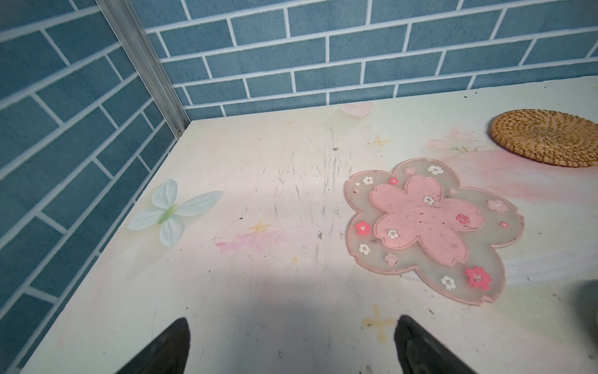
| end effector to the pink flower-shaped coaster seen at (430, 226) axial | 4.1 inches |
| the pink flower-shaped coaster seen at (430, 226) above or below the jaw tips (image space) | Above |
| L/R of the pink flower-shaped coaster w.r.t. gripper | Right |
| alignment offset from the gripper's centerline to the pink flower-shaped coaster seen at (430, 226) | Right 5.2 inches; down 0.8 inches |
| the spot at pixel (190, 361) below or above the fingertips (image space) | Below |
